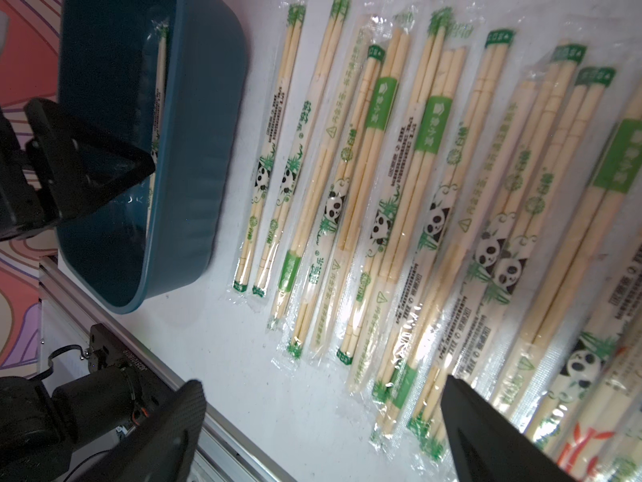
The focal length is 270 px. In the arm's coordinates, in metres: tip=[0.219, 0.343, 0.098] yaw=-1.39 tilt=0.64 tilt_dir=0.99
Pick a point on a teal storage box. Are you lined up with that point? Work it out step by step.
Teal storage box: at (129, 265)
Spot straight below the gripper: (395, 324)
Gap right in the image ≈ -0.262 m
Gap up in the image ≈ 0.020 m
Image right, in the arm's axes = (cos(yaw), sin(yaw)) = (cos(-1.39), sin(-1.39)) = (0.180, -0.984)
Image up, in the arm's axes = (-sin(yaw), cos(yaw)) = (0.984, 0.180)
Move = gap right * image right + gap up * image up = -0.262 * (0.180, -0.984) + 0.020 * (0.984, 0.180) = (-0.027, 0.261) m
Goal = tip + move = (0.219, 0.343) + (-0.027, 0.261) = (0.192, 0.604) m
Distance to move = sqrt((-0.027)^2 + 0.261^2) = 0.262 m
Lined up (within 0.02 m)? 0.262 >= 0.02, so no
